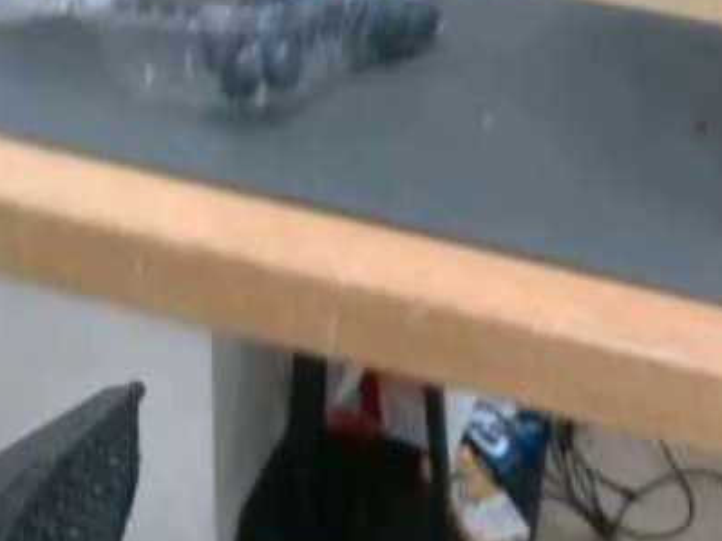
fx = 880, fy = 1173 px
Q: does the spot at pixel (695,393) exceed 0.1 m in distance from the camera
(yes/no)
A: yes
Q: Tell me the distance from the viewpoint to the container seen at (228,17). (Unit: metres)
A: 0.361
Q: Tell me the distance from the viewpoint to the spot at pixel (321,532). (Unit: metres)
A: 1.318
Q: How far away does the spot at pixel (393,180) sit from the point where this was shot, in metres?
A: 0.342
